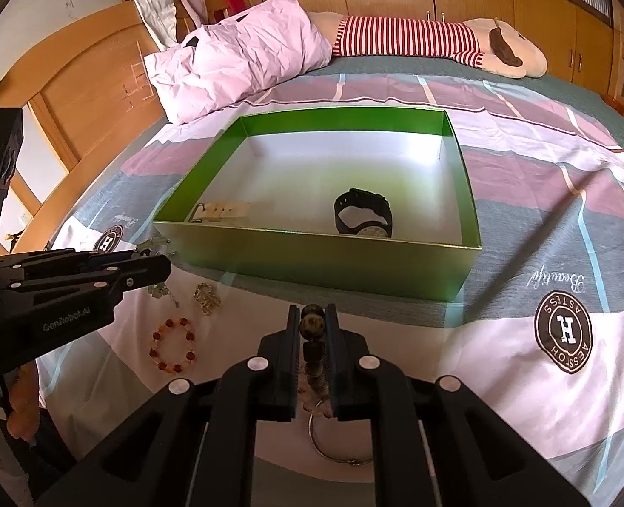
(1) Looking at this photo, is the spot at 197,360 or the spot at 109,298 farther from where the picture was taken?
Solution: That's the spot at 197,360.
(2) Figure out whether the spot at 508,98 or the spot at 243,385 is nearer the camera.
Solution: the spot at 243,385
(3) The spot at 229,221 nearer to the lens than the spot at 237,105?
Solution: yes
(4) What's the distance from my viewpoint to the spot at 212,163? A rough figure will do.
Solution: Estimated at 29 cm.
